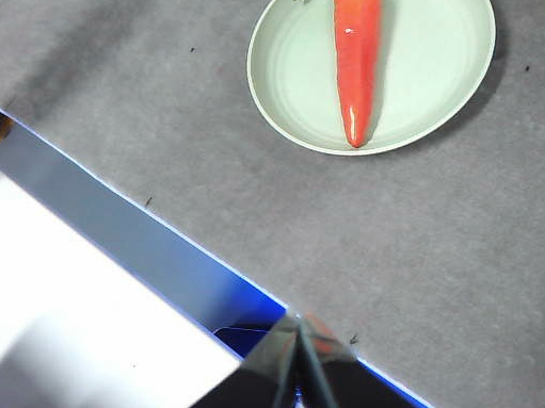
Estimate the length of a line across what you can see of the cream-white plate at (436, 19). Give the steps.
Actual span ≈ 19.6 cm
Edges: (247, 66), (487, 66)
Span in pixels = 487 − 247 = 240 px
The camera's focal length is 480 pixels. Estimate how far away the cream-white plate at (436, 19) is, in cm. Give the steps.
Distance = focal length × actual span ÷ span in pixels = 480 × 19.6 ÷ 240 = 39.2 cm
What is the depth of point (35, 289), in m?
0.429
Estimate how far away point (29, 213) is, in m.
0.459
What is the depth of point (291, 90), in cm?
42.2
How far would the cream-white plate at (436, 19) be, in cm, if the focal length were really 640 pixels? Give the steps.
Distance = focal length × actual span ÷ span in pixels = 640 × 19.6 ÷ 240 = 52.3 cm
